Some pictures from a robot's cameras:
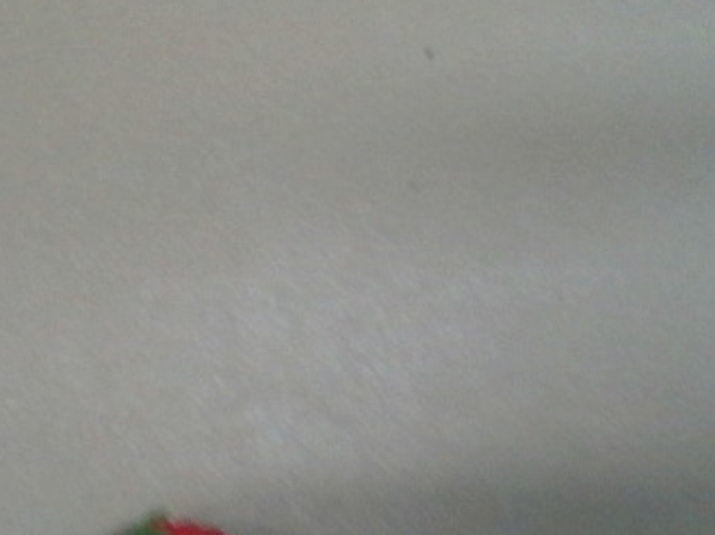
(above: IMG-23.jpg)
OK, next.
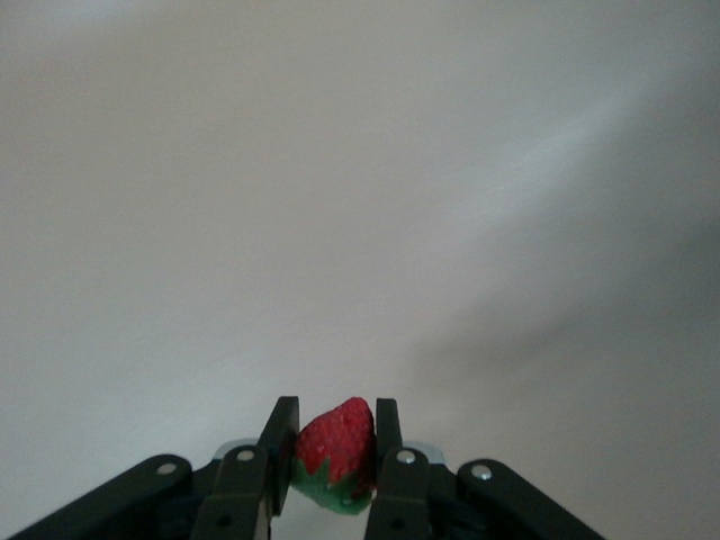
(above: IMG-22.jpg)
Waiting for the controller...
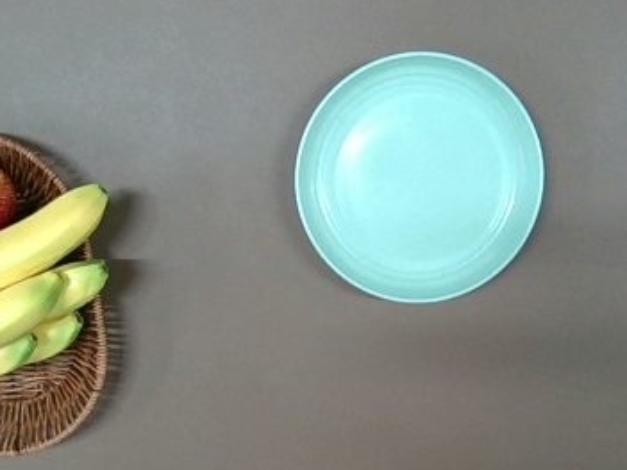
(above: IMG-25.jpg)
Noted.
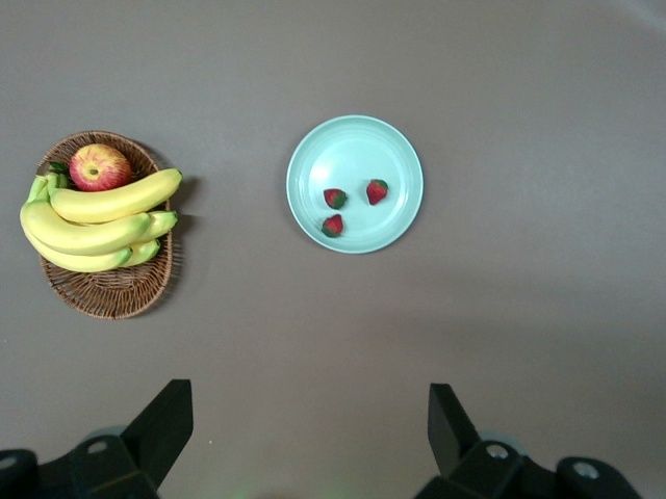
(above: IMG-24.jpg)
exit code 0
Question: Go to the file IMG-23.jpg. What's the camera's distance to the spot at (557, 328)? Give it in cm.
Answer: 21.5 centimetres

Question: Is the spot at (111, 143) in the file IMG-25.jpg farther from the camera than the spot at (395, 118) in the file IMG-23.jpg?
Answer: yes

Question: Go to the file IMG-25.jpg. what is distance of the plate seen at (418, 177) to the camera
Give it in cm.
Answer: 57.2 centimetres

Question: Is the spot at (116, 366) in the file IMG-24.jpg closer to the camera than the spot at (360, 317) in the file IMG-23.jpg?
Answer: no

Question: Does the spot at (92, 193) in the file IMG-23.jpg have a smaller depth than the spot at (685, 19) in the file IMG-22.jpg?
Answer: yes

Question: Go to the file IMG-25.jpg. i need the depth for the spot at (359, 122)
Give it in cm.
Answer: 56.8 centimetres

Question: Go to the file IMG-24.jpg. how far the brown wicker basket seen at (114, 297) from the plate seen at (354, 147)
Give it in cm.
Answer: 43.5 centimetres

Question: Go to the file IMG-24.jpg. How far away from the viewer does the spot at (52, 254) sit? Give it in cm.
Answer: 53.9 centimetres

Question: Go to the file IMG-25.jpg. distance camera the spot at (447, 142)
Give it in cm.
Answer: 56.7 centimetres

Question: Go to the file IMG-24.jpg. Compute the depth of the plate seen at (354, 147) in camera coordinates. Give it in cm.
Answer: 59.4 centimetres

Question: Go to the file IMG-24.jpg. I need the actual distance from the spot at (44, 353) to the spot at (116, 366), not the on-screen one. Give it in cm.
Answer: 11.9 centimetres

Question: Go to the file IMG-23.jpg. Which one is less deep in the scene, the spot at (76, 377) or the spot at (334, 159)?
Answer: the spot at (76, 377)

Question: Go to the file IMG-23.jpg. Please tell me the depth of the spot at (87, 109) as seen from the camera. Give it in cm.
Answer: 19.0 centimetres

